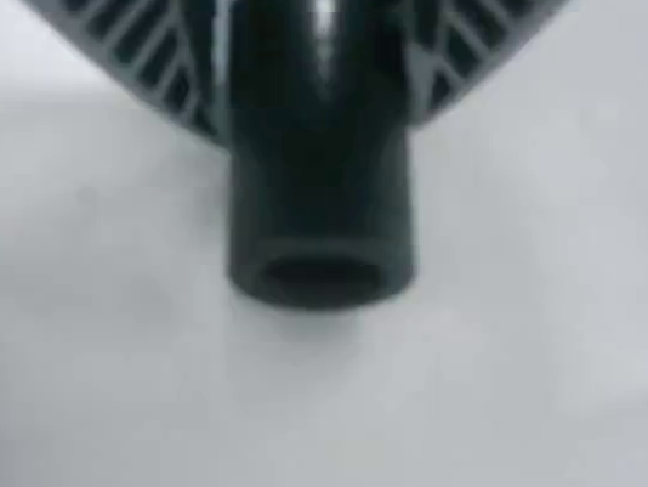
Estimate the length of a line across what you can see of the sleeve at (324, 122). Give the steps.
Real size ≈ 4.1 cm
Edges: (229, 122), (408, 122)
Size in the image = 408 − 229 = 179 px
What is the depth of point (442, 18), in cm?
10.0
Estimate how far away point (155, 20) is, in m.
0.109
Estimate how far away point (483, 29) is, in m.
0.101
